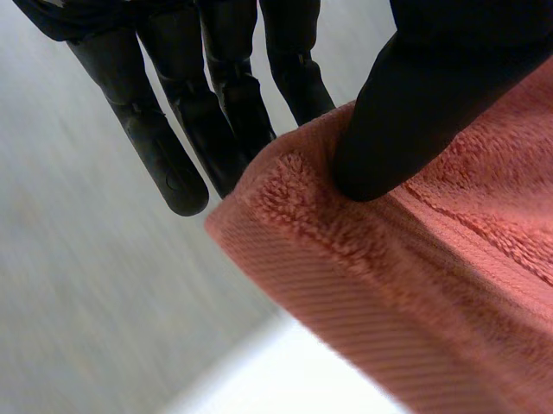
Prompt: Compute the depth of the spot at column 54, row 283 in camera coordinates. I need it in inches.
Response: Looks like 20.7in.

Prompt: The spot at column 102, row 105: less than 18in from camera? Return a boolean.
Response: false

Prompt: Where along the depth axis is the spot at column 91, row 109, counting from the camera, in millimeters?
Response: It's about 580mm away.

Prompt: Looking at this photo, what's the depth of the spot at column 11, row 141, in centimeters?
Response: The spot at column 11, row 141 sits about 53.0cm away.

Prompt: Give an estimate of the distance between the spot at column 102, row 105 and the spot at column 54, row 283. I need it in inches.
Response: The distance is about 12.1in.

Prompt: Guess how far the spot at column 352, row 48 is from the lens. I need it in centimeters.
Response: Maybe 81.0cm.

